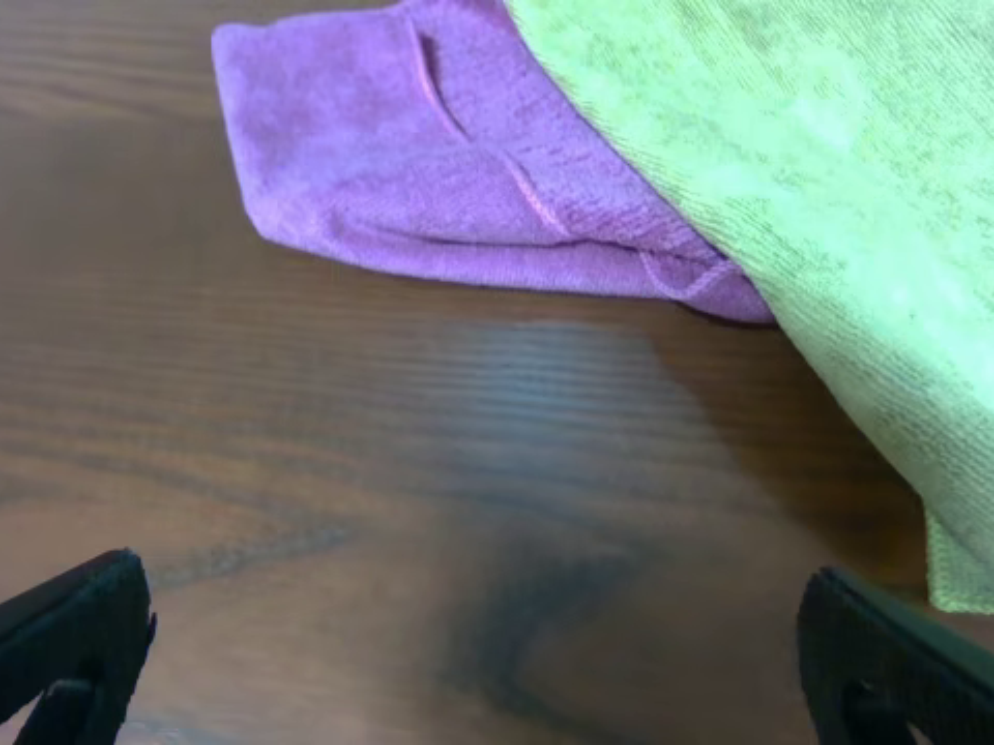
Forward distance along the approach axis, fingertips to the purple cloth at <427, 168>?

0.161 metres

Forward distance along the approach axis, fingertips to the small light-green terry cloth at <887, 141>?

0.197 metres

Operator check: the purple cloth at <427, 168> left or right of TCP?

left

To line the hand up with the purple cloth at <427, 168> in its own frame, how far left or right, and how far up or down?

0.015 metres left, then 0.039 metres up

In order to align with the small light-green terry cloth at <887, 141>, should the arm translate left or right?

right

